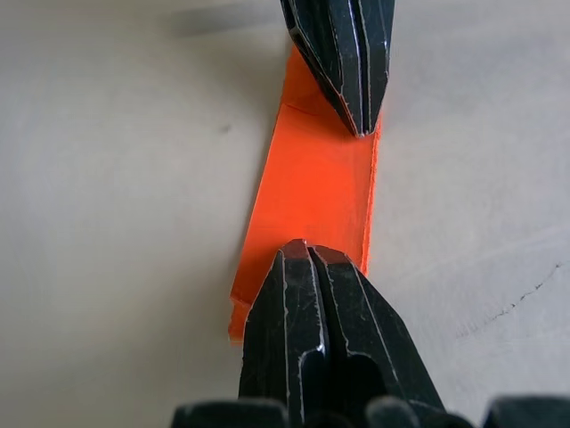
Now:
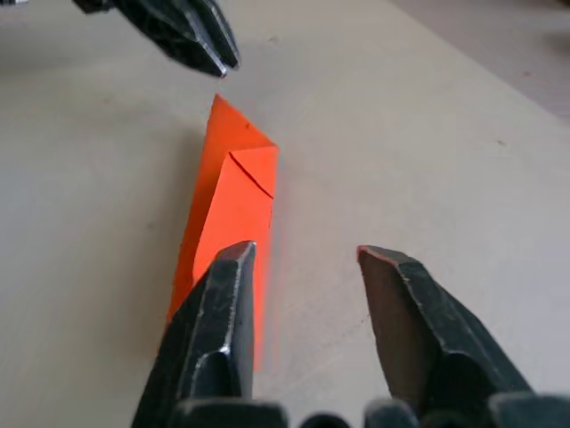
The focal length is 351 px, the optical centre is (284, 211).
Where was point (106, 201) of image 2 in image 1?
[124, 64]
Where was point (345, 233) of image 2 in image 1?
[470, 159]
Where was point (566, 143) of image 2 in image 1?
out of view
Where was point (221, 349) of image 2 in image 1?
on the gripper
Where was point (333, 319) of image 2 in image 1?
[447, 287]
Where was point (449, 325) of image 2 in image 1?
on the gripper
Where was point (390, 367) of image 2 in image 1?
on the gripper
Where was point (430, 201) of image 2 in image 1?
out of view
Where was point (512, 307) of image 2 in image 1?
out of view
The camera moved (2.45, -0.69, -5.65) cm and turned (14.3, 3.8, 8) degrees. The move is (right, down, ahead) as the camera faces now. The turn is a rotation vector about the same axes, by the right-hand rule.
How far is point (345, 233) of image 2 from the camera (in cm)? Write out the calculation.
In image 1: (470, 159)
Lens distortion: small
With the camera's turn undone = (470, 159) rotated by (-14.3, -3.8, -8) degrees = (436, 224)
Parallax in x = 436 - 345 = 91 px
Pixels from centre = 436 - 284 = 152 px
Depth = (focal length · move right - pixels from centre · move ahead) / parallax = (351 · 2.45 - 152 · (-5.65)) / 91 = (859.95 - (-858.8)) / 91 = 1718.75 / 91 = 18.9 cm
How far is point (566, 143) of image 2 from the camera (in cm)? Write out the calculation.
In image 1: out of view, so can't triangulate
Depth ≈ 22.6 cm
